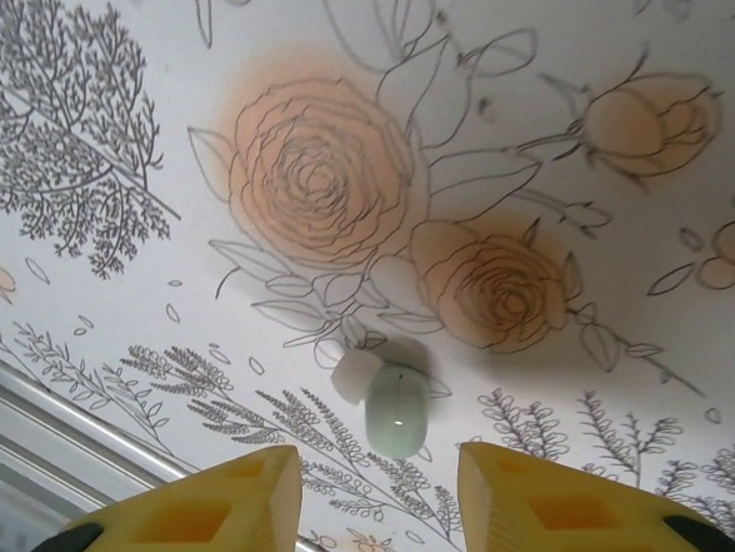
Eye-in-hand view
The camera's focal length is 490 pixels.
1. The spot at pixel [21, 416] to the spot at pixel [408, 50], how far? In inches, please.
6.9 in
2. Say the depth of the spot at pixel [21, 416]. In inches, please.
6.6 in
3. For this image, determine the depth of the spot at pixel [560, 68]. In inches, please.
3.0 in
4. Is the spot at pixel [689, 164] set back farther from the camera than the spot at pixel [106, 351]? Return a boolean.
false
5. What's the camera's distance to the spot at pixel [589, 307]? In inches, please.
3.7 in
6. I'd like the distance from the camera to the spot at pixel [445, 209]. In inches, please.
3.6 in
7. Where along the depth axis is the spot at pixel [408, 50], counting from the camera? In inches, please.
3.1 in
